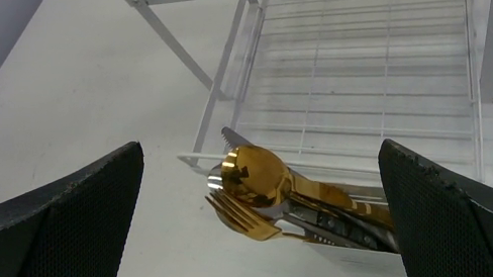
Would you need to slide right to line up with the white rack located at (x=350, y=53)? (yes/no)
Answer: yes
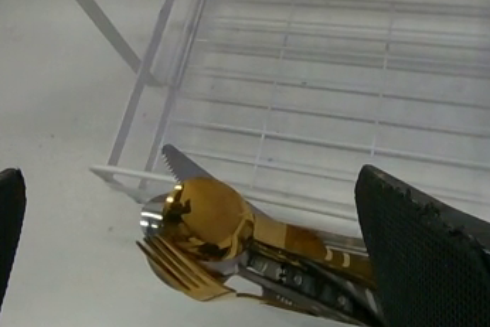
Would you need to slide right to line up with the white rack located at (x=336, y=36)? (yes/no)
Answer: yes
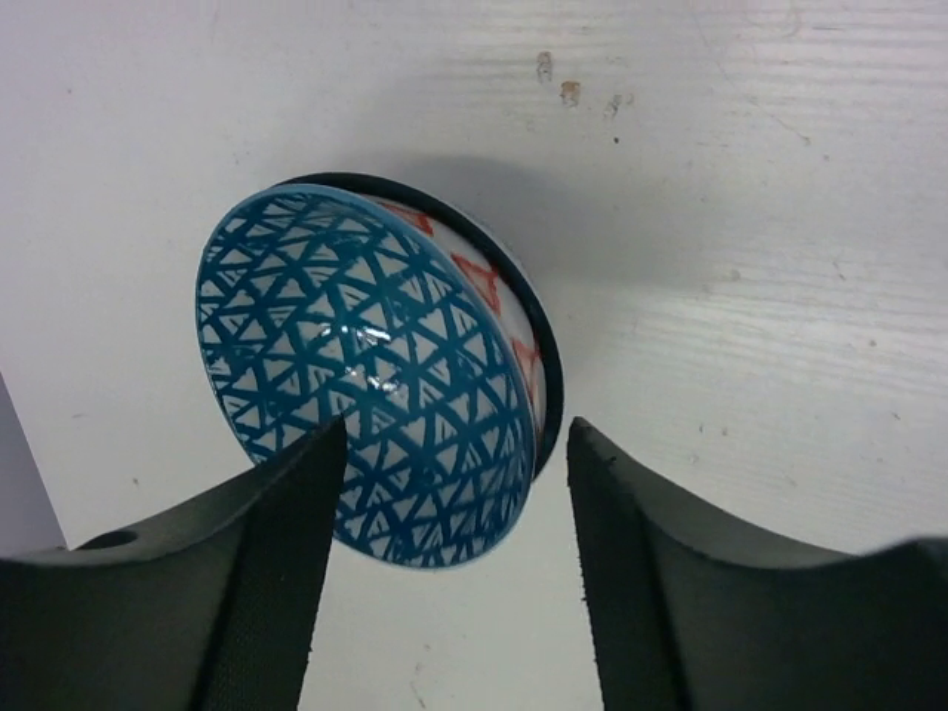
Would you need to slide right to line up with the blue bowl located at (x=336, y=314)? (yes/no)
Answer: no
